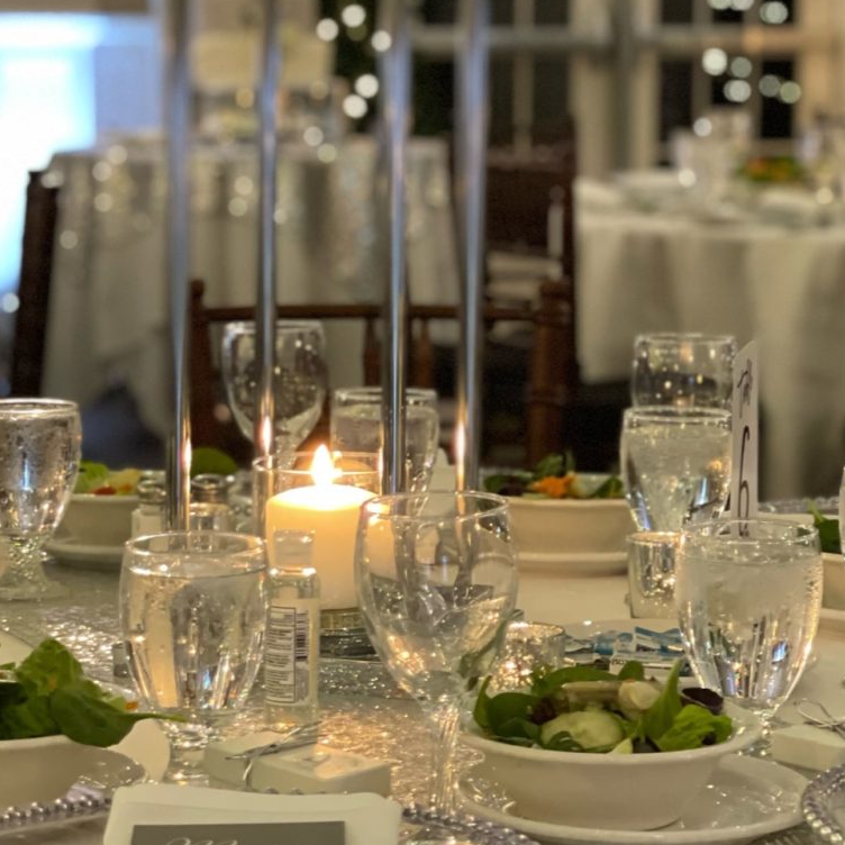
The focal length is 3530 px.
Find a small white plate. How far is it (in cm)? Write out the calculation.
Location: (715, 834)
Endpoints: (466, 809), (798, 806)
Size in the image = sqrt((798 - 466)**2 + (809 - 806)**2) = 332 px
Actual size ~ 17.3 cm
Depth = focal length * actual size / size in the image = 3530 * 17.3 / 332 = 183.9 cm
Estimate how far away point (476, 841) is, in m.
1.757
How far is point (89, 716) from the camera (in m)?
1.824
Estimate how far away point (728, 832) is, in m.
1.804
